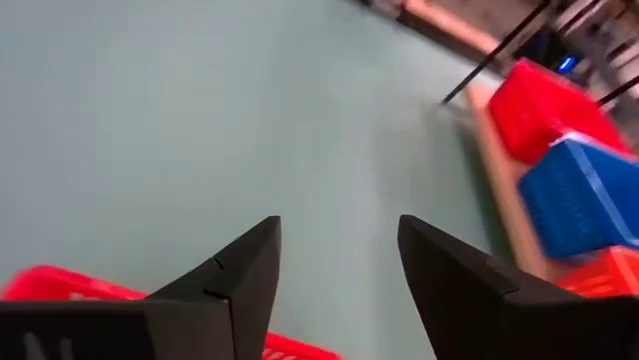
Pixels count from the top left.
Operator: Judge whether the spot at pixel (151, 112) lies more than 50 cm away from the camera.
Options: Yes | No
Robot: No
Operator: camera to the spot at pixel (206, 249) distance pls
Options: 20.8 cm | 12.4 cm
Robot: 20.8 cm
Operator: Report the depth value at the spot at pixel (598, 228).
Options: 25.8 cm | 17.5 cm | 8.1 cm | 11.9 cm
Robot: 25.8 cm
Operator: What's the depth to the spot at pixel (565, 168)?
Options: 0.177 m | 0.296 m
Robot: 0.296 m
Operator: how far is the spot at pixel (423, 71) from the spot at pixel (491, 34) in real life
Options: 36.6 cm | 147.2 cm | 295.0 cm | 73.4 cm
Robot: 295.0 cm
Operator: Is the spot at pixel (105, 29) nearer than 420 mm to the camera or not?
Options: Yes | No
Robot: Yes
